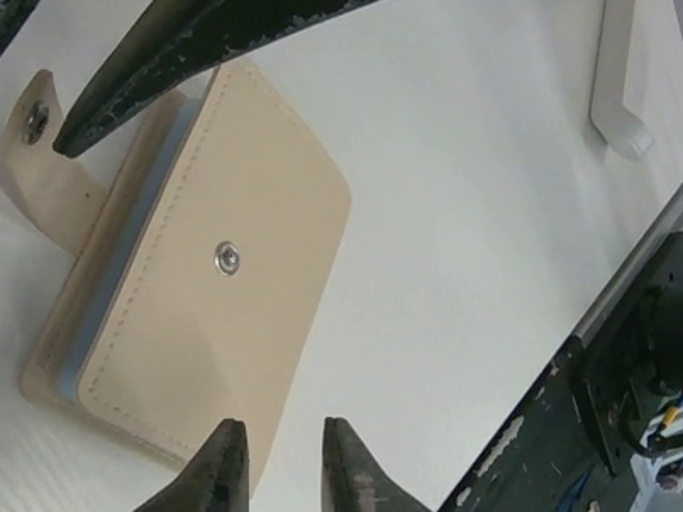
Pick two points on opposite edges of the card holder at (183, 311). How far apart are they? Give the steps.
Actual size ~ 8.8 cm
Edges: (24, 200), (318, 298)
Apparent size = sqrt((318 - 24)**2 + (298 - 200)**2) = 310 px
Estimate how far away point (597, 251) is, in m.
0.430
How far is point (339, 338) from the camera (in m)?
0.269
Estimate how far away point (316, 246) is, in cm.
22.6
